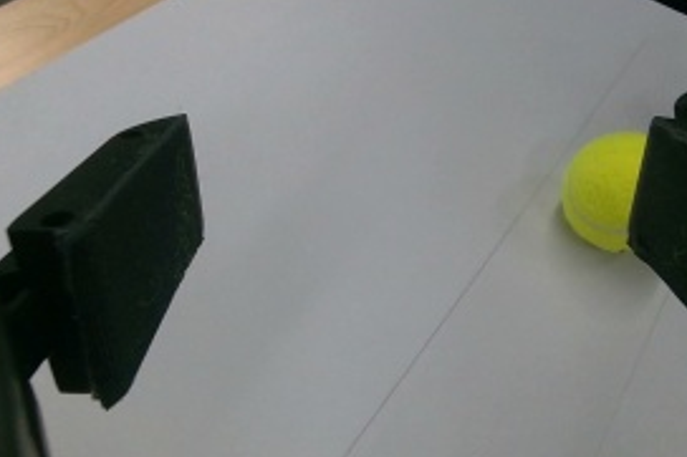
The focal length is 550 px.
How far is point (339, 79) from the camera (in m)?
0.380
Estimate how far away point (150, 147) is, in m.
0.085
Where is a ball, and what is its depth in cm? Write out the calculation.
Location: (602, 193)
Endpoints: (590, 243), (608, 134)
Size in the image = sqrt((608 - 590)^2 + (243 - 134)^2) = 110 px
Real size ≈ 6.0 cm
Distance from the camera = focal length * real size / size in the image = 550 * 6.0 / 110 = 30.0 cm
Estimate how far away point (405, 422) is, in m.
0.250
